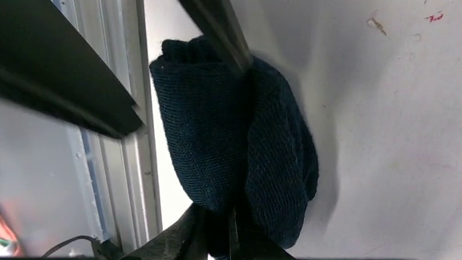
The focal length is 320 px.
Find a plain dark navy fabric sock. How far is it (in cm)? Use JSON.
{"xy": [239, 140], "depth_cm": 11.0}
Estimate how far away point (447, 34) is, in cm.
8.2
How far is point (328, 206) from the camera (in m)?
0.13
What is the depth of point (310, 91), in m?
0.11
